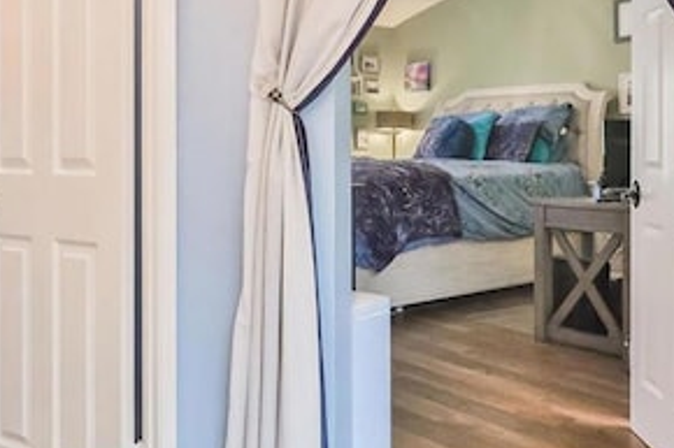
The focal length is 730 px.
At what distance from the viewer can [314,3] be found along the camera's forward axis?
1791 mm

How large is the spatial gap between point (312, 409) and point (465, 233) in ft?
10.1

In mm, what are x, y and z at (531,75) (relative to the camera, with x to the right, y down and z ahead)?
(1756, -1343, 6351)

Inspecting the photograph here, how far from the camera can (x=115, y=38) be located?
2025 mm

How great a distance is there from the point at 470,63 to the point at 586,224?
375 centimetres

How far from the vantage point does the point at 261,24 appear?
72.1 inches

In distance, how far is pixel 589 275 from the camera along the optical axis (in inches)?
147

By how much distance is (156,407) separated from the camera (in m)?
2.00

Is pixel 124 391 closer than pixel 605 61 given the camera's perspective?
Yes

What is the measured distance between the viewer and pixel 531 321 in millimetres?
4451

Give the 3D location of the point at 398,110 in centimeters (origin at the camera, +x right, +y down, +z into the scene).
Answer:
(69, -123, 785)

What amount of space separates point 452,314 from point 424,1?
3787 mm

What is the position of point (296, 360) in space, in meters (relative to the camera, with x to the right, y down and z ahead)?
(-0.08, 0.32, 1.82)

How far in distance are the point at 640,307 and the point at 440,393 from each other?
103 cm

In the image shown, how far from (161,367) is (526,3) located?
546cm

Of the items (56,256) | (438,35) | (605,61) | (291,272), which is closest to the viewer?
(291,272)

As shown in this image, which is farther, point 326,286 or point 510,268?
point 510,268

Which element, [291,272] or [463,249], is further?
[463,249]

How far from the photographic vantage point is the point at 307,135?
1.90 metres

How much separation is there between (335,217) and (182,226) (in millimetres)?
387

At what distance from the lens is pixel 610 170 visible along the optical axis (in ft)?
13.1

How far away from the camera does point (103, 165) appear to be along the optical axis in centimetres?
208

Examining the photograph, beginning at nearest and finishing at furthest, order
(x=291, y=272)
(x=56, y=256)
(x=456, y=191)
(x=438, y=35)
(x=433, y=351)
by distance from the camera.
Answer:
1. (x=291, y=272)
2. (x=56, y=256)
3. (x=433, y=351)
4. (x=456, y=191)
5. (x=438, y=35)
